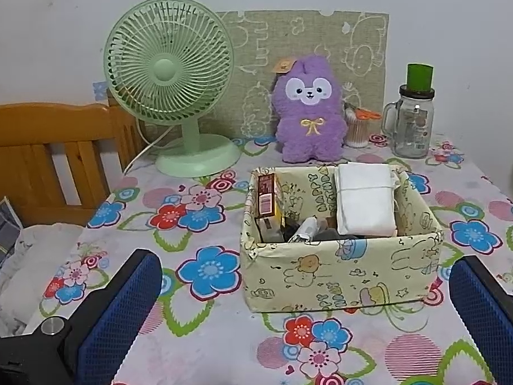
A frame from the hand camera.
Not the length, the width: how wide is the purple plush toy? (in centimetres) 13.1 cm
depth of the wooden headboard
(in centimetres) 73.8 cm
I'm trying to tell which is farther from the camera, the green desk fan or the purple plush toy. the purple plush toy
